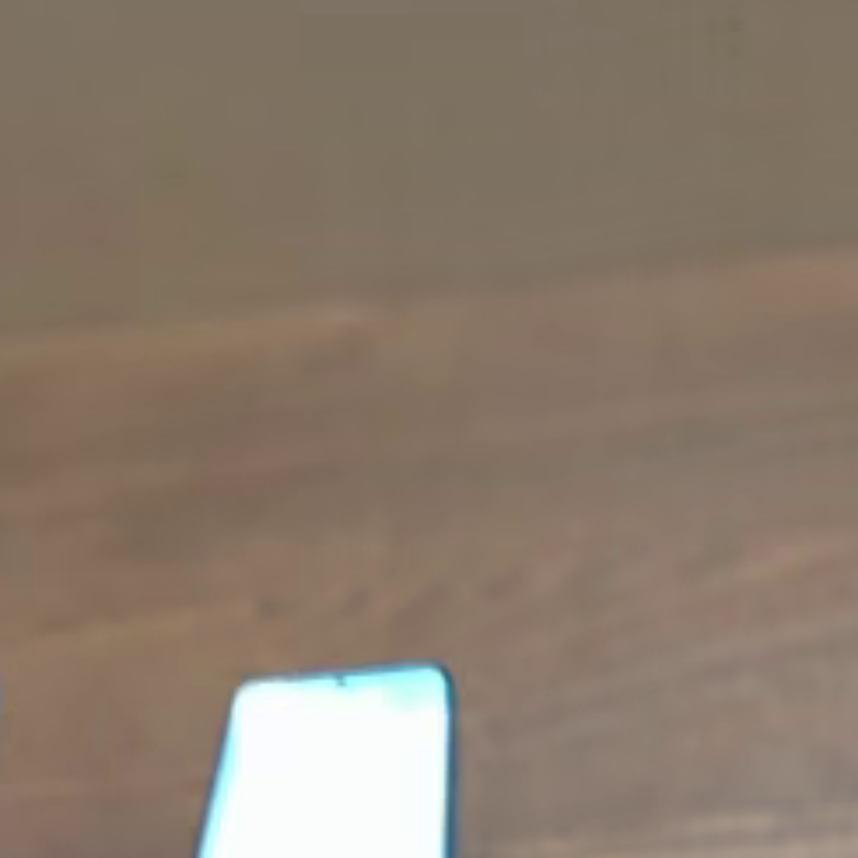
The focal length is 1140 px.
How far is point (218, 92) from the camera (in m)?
0.61
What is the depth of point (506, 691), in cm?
39.1
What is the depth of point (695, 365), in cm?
56.7
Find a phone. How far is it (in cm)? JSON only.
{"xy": [330, 789], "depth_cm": 35.0}
